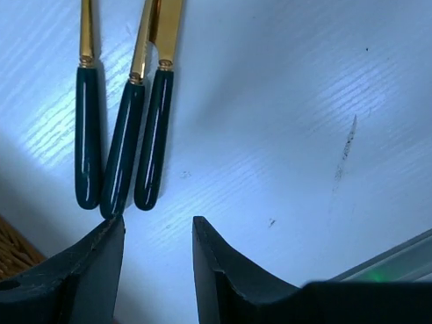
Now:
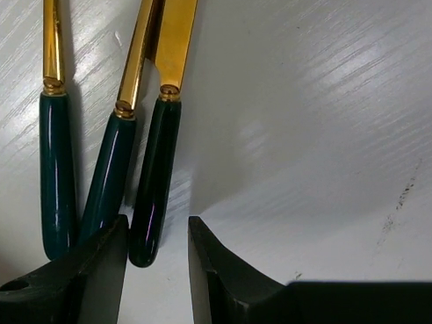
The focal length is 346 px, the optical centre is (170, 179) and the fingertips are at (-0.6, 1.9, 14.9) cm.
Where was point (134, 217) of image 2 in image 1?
[140, 163]
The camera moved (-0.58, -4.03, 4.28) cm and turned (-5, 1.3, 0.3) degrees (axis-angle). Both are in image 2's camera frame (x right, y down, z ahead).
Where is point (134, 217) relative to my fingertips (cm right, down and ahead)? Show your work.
Same point in image 1: (140, 163)
Lens distortion: small
Corrected for the turn = (140, 163) rotated by (5, -1.3, -0.3) degrees = (132, 133)
Disparity in y = 133 − 217 = -84 px
Pixels from centre = 133 − 179 = -46 px
Depth = (focal length × move down − pixels from centre × move ahead) / disparity = (346 × (-4.03) − (-46) × 4.28) / (-84) = (-1394.38 − (-196.88)) / (-84) = -1197.5 / (-84) = 14.3 cm
Right of the camera = (x − centre x) × depth / focal length = (134 − 170) × 14.3 / 346 = -1.5 cm
Down from the camera = (y − centre y) × depth / focal length = (217 − 179) × 14.3 / 346 = 1.6 cm
Offset = (right, down, depth) − fingertips = (-1.5, 1.6, 14.3) − (-0.6, 1.9, 14.9) = (-0.9, -0.3, -0.6) cm
If I closed now, would that point be between the fingertips? yes
